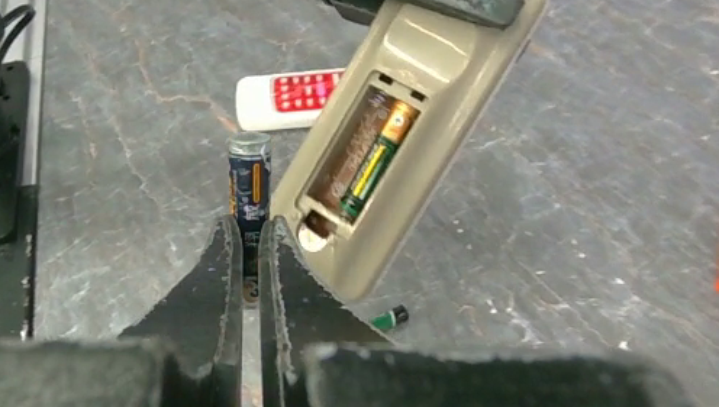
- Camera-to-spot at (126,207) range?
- Approximately 44.2 centimetres.
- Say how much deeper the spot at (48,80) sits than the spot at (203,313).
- Approximately 43.3 centimetres.
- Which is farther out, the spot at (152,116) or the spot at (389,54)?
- The spot at (152,116).
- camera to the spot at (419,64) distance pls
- Approximately 21.2 centimetres.
